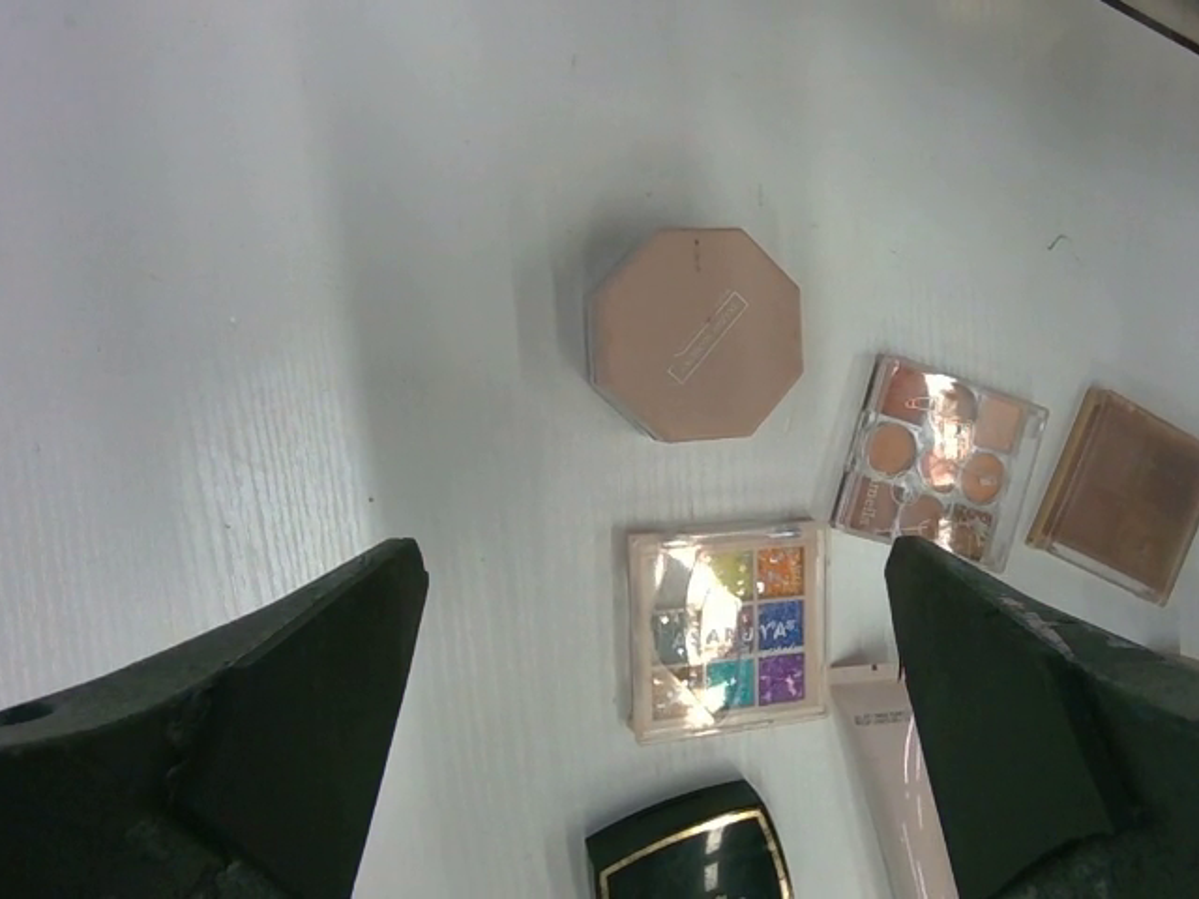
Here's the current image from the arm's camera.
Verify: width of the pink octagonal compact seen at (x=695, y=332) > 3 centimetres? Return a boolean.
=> True
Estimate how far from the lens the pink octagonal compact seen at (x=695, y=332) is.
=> About 24.2 centimetres.
